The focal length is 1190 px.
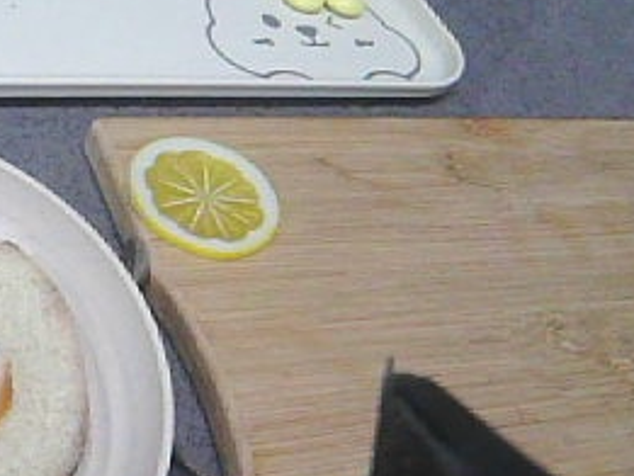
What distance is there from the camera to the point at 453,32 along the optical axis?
2.071 feet

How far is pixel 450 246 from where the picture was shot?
1.544ft

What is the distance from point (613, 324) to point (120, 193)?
194mm

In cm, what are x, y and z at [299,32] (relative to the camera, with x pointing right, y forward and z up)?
(-0.8, 56.5, 9.7)

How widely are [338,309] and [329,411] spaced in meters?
0.046

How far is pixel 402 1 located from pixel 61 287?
0.988ft

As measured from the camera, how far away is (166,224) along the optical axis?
410 millimetres

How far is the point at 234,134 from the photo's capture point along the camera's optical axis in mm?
466

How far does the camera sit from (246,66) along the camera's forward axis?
0.527 m

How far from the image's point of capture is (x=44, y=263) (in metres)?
0.379

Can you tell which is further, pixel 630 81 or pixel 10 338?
pixel 630 81

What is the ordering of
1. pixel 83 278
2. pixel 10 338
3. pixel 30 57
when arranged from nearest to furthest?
pixel 10 338 → pixel 83 278 → pixel 30 57

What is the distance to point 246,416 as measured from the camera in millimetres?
371

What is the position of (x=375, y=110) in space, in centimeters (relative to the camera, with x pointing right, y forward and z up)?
(2.6, 54.6, 5.8)

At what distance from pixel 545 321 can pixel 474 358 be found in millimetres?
43

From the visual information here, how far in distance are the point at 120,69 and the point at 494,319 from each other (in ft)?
0.589

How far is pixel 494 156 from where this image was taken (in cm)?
52.8

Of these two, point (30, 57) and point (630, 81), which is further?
point (630, 81)

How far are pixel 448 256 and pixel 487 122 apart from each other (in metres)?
0.100

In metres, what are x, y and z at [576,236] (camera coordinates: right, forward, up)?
(0.104, 0.509, 0.001)

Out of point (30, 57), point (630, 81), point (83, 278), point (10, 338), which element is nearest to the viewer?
point (10, 338)

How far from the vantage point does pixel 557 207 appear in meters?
0.517

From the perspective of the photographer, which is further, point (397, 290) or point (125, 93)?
point (125, 93)
